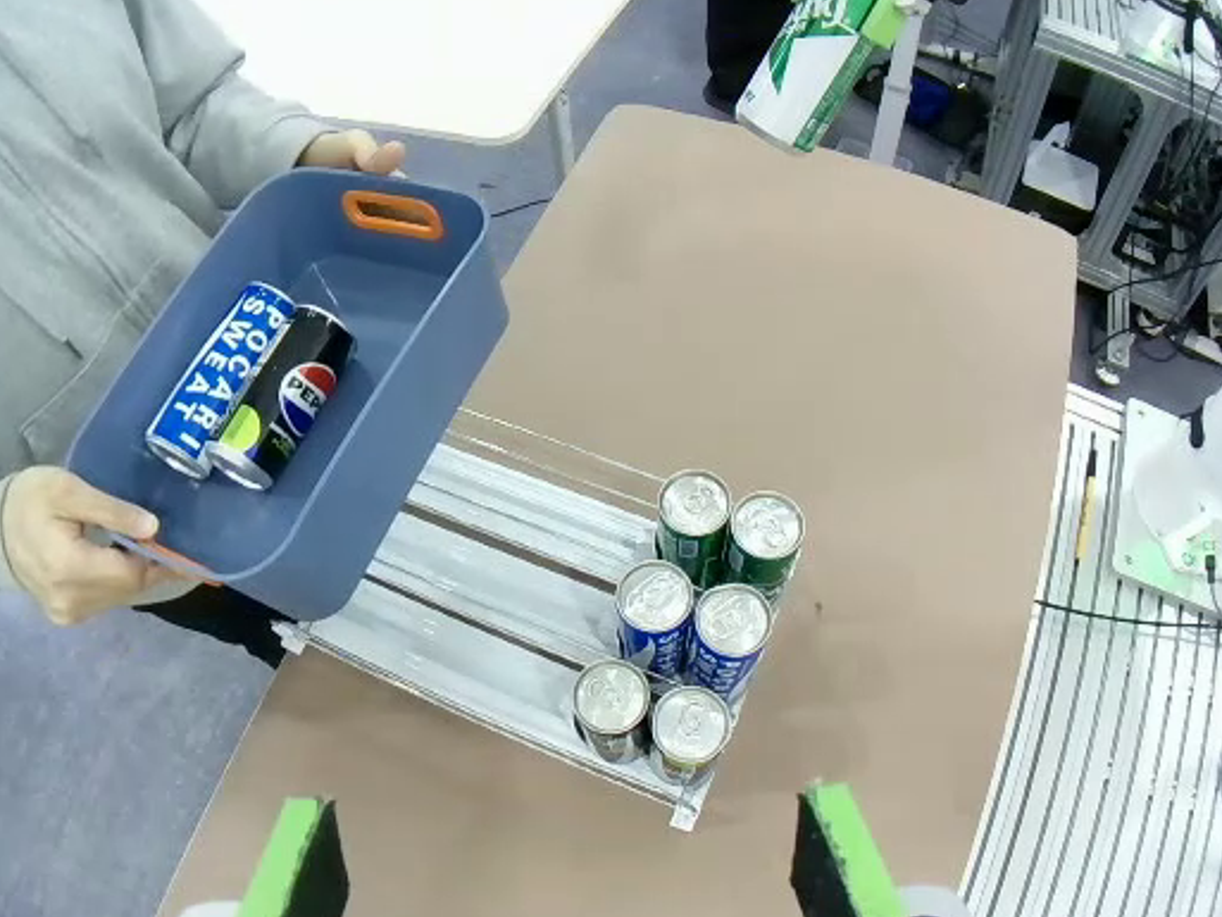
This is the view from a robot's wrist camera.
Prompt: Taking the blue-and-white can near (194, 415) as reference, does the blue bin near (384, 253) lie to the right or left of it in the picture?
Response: right

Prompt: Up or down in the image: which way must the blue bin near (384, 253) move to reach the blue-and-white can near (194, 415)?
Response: down

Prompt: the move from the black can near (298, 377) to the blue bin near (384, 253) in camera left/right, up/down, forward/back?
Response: 3.7 centimetres to the right / 10.4 centimetres up / 7.1 centimetres forward

